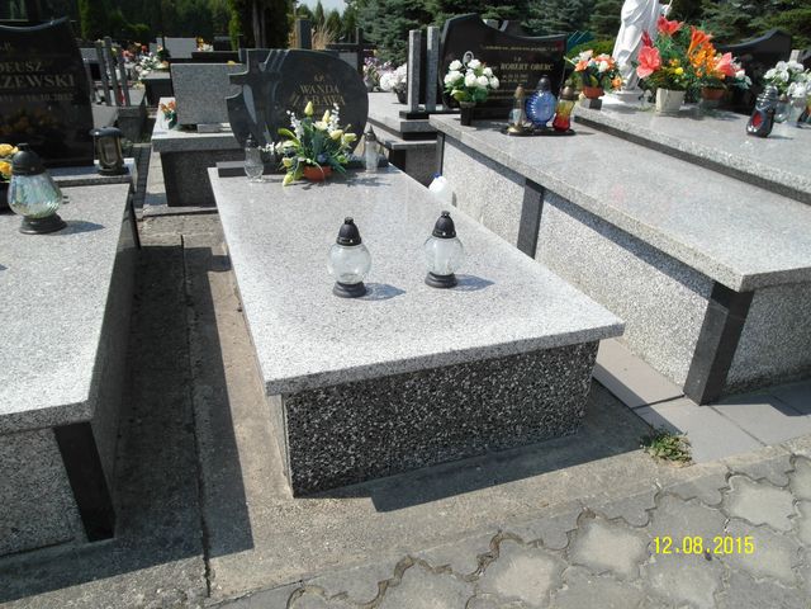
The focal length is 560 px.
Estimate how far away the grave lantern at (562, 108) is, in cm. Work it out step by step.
Edges: (568, 85), (559, 132)
True size ~ 30.2 cm
Size in pixels = sqrt((568 - 559)**2 + (132 - 85)**2) = 48 px
Distance from the camera = focal length * true size / size in pixels = 560 * 30.2 / 48 = 352.3 cm
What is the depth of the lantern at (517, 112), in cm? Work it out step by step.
Edges: (521, 84), (512, 134)
True size ~ 35.2 cm
Size in pixels = sqrt((521 - 512)**2 + (134 - 84)**2) = 51 px
Distance from the camera = focal length * true size / size in pixels = 560 * 35.2 / 51 = 386.5 cm
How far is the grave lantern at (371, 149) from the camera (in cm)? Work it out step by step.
Edges: (371, 126), (371, 173)
True size ~ 27.8 cm
Size in pixels = 173 - 126 = 47 px
Distance from the camera = focal length * true size / size in pixels = 560 * 27.8 / 47 = 331.2 cm
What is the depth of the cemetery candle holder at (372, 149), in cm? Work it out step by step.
Edges: (371, 126), (370, 173)
True size ~ 27.5 cm
Size in pixels = sqrt((371 - 370)**2 + (173 - 126)**2) = 47 px
Distance from the camera = focal length * true size / size in pixels = 560 * 27.5 / 47 = 327.7 cm
